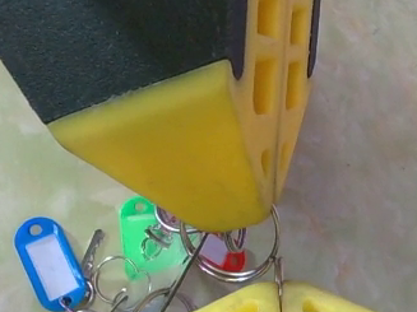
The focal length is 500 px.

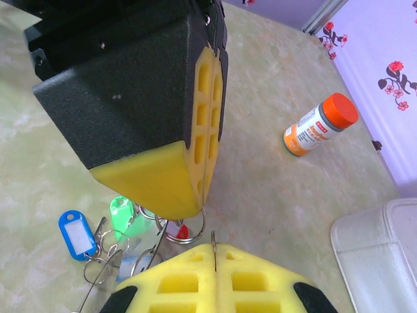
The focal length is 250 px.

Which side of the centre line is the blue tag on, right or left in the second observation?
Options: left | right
left
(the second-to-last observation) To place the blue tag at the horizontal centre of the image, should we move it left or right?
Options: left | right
right
